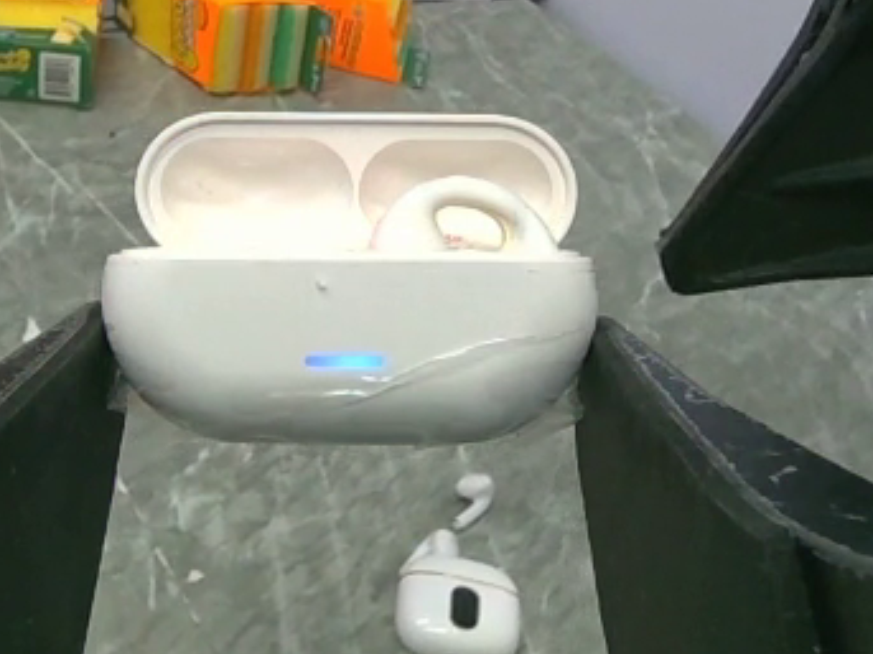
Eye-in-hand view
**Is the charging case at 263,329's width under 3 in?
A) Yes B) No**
A

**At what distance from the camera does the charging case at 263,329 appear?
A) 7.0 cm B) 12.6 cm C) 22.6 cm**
B

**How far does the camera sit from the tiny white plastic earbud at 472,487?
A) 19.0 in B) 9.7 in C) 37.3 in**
A

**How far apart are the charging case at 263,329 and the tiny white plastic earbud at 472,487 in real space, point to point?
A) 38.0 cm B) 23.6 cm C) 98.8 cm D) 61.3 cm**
A

